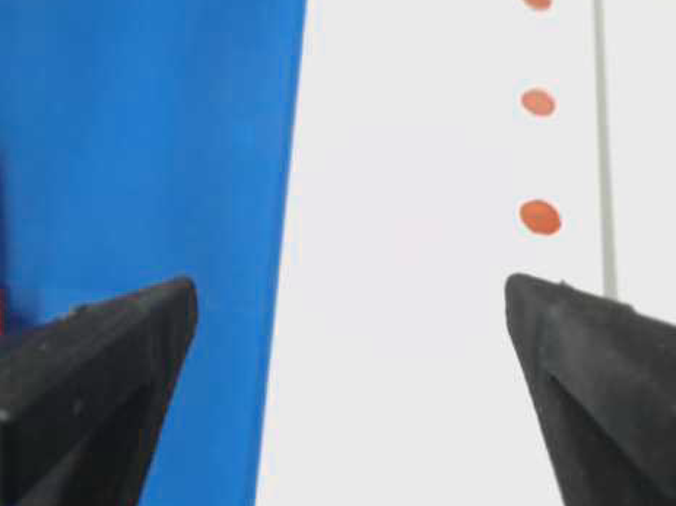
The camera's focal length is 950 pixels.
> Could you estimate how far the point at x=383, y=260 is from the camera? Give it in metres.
~0.417 metres
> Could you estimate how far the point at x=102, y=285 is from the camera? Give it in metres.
~0.400 metres
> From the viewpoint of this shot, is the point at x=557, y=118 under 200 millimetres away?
No
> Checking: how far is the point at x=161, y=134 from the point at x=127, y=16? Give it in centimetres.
~6.9 centimetres
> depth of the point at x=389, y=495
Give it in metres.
~0.375 metres
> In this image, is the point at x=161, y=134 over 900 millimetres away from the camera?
No
